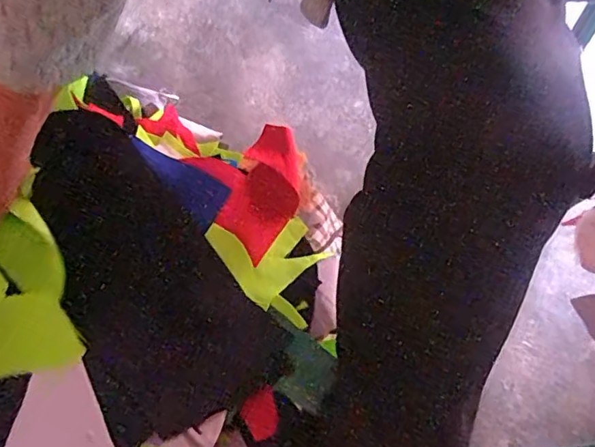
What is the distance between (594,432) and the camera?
0.604 meters

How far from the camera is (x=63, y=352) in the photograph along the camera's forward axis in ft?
1.644

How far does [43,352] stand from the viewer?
49.7 cm

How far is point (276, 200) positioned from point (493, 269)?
0.299m

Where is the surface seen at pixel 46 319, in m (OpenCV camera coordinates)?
(-0.223, 0.083, 0.498)

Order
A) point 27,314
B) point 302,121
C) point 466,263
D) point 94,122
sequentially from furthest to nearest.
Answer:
point 302,121 > point 94,122 > point 27,314 > point 466,263

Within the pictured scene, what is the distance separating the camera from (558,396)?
606mm

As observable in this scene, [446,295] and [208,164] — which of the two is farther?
[208,164]

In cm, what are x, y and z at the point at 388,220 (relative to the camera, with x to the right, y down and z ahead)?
(6.5, -0.3, 38.9)

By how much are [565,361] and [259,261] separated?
0.354m

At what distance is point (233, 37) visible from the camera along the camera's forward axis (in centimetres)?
78.9

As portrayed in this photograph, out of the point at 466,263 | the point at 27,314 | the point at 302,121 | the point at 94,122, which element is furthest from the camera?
the point at 302,121

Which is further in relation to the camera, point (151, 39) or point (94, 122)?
point (151, 39)

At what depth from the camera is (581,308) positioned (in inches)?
10.94

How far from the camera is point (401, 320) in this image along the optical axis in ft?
1.325

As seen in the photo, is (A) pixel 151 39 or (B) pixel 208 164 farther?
(A) pixel 151 39

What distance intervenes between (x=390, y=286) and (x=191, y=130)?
0.334m

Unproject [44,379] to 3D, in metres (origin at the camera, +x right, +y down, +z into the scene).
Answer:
(-0.231, 0.140, 0.515)

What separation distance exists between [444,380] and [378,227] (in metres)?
0.116

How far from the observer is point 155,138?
604mm

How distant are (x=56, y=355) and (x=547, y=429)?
50.1 cm

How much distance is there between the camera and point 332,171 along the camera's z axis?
2.369 ft

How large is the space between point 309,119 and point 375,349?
1.315 feet
